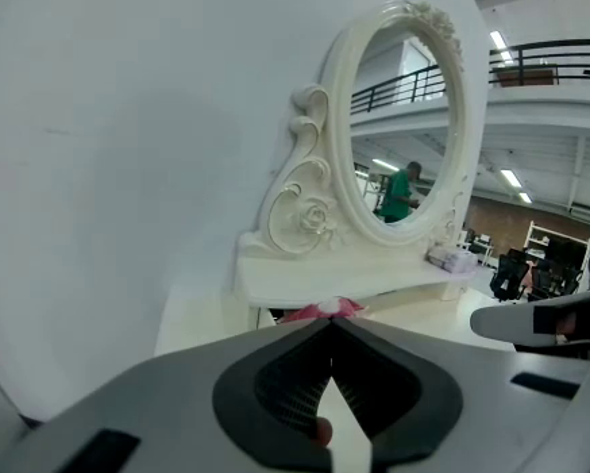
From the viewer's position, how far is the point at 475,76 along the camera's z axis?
0.47 metres

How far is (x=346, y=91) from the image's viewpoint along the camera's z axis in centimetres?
31.4

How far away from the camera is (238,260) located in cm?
37.2

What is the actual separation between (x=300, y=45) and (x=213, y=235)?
0.40 meters

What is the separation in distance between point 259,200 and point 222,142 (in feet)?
0.41

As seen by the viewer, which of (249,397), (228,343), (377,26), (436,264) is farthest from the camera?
(436,264)

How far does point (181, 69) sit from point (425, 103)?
3922mm

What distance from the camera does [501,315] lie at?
10.0 cm

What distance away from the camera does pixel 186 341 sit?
0.28 meters

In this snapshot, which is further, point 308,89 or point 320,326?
point 308,89

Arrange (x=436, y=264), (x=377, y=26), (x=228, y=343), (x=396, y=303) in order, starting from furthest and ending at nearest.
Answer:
(x=436, y=264) → (x=396, y=303) → (x=377, y=26) → (x=228, y=343)

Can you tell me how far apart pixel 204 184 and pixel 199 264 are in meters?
0.15

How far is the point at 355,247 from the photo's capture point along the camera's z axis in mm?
460

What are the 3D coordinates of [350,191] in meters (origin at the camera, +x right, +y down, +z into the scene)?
(0.109, -0.090, 0.387)

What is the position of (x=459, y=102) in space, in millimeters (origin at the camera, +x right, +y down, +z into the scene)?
(524, -434, 444)

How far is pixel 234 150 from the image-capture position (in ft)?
1.12

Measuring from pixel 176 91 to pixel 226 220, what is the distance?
9.42 inches

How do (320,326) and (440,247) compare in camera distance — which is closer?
(320,326)

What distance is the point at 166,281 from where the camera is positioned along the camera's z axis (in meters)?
0.37

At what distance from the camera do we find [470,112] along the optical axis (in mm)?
452

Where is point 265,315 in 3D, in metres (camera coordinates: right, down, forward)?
(-0.042, 0.108, 0.278)

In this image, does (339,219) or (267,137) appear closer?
(267,137)

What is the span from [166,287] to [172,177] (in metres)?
0.20
